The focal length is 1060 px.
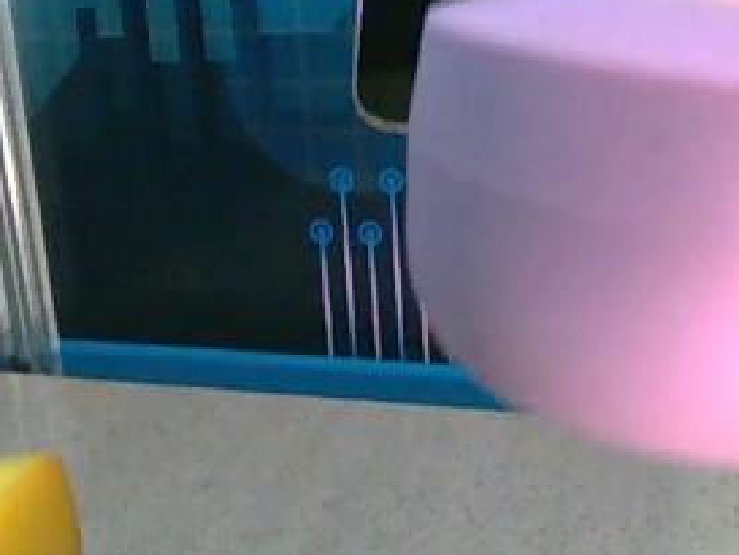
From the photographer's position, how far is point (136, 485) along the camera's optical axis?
638 mm

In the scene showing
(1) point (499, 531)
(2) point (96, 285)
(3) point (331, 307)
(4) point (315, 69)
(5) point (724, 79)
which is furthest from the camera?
(2) point (96, 285)

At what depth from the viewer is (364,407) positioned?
703mm

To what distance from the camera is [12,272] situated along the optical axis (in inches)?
32.70

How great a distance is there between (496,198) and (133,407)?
0.698m

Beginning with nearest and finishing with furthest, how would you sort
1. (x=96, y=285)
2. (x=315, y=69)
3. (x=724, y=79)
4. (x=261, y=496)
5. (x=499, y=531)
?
(x=724, y=79), (x=499, y=531), (x=261, y=496), (x=315, y=69), (x=96, y=285)

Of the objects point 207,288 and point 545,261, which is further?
point 207,288

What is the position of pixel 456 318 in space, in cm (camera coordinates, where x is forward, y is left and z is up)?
(6.6, -0.5, -0.2)

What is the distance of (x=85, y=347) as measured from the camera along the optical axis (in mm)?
860

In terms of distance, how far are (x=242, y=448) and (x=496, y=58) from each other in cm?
62.5

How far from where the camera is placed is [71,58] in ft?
2.545

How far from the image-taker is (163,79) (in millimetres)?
760

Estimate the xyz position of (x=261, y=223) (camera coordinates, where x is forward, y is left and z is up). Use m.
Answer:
(0.777, 0.078, 0.041)

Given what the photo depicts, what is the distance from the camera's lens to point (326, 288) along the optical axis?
2.560 ft

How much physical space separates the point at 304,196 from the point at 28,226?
22.4 centimetres

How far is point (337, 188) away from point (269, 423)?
6.62 inches

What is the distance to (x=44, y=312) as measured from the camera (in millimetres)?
852

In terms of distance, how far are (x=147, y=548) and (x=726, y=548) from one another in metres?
0.295

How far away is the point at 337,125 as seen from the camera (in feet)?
2.395

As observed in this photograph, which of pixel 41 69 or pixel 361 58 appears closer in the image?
pixel 361 58

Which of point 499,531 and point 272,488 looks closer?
point 499,531

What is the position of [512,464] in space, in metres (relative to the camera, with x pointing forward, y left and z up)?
(0.623, -0.084, -0.106)
